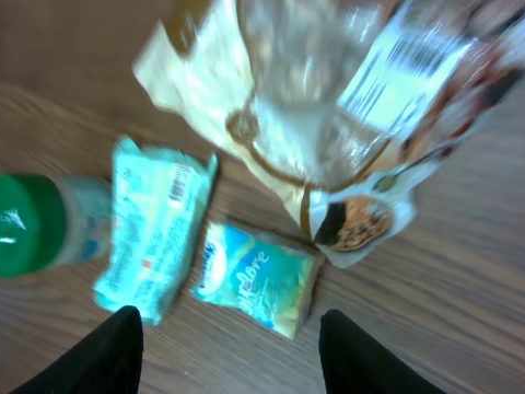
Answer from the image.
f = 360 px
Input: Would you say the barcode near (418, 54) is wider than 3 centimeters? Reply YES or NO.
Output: NO
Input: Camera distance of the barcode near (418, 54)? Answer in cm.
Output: 16.7 centimeters
